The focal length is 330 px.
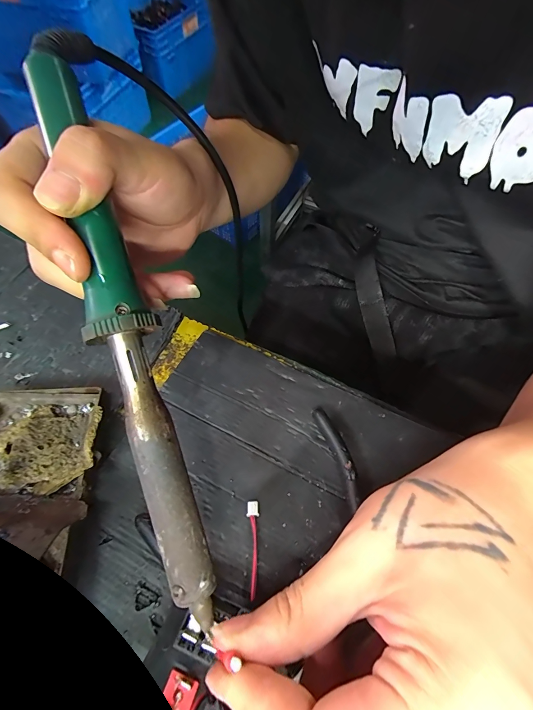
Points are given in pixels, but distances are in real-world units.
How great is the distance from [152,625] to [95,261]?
0.186 metres

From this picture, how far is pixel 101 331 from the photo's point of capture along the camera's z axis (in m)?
0.133

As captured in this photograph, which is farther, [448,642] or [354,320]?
[354,320]

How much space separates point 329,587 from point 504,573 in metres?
0.053

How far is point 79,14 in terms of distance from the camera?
3.197 ft

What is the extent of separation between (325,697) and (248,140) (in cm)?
35.1

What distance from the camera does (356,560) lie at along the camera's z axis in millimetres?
111

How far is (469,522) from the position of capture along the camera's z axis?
0.104 meters

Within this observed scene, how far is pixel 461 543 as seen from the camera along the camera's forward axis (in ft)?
0.323

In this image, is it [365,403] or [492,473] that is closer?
[492,473]

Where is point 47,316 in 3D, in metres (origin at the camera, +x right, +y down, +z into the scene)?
(-0.176, -0.031, 0.262)

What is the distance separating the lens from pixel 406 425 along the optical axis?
22.2 cm

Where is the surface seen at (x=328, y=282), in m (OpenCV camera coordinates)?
(0.071, -0.083, 0.375)

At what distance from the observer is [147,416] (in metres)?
0.140

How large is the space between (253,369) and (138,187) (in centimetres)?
13.5

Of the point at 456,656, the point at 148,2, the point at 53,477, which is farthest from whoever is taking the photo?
the point at 148,2

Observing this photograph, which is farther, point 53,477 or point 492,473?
point 53,477

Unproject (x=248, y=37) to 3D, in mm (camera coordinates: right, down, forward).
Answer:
(-13, -238, 244)

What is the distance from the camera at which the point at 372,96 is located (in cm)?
23.0

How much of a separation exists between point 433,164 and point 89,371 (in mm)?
294

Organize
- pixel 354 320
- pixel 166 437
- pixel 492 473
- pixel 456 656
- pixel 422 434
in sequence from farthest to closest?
pixel 354 320, pixel 422 434, pixel 166 437, pixel 492 473, pixel 456 656

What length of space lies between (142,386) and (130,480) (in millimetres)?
97

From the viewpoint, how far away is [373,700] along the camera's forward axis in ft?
0.258
